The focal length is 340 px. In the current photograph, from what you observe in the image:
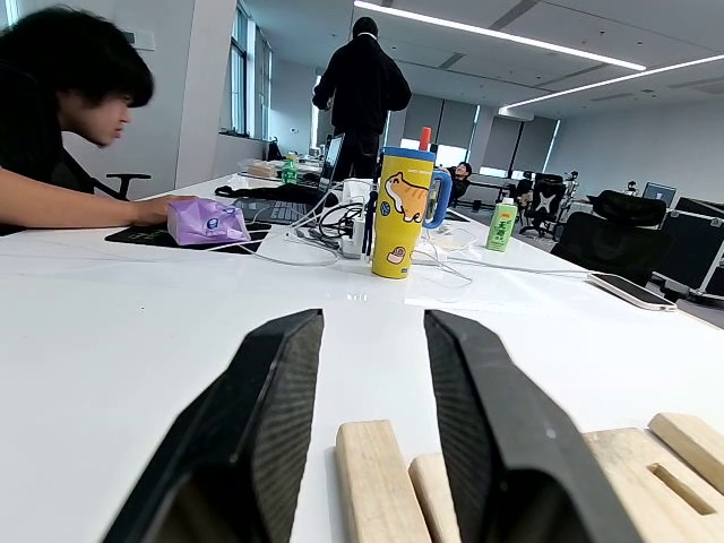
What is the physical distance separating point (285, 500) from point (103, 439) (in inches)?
8.23

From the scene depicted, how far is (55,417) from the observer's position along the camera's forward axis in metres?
0.217

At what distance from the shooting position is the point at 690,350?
472 mm

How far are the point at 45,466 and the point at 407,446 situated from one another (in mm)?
211

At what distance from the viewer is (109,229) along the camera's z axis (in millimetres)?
638

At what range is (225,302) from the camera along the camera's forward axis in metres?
0.410

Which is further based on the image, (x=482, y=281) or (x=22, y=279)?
(x=482, y=281)

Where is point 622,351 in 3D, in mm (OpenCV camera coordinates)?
(325, 71, 441)

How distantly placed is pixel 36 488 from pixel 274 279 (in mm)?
356

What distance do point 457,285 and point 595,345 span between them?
22.7 cm

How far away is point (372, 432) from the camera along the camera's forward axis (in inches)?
8.64

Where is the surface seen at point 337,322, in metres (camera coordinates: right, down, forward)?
(-0.037, 0.032, 0.403)

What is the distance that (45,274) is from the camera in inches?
16.30

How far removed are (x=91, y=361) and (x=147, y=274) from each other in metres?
0.216

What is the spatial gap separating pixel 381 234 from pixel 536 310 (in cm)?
27.7

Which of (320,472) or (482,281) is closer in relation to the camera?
(320,472)

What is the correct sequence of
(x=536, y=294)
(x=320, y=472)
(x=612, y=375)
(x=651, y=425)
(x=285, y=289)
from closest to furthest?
(x=320, y=472)
(x=651, y=425)
(x=612, y=375)
(x=285, y=289)
(x=536, y=294)

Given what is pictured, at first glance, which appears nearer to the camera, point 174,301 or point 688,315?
point 174,301

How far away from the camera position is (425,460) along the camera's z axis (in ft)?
0.667

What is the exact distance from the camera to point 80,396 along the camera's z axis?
0.781ft

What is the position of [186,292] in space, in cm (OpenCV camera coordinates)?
(-22.5, -0.4, 42.2)

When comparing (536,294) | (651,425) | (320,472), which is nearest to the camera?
(320,472)

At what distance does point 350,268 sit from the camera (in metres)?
0.616
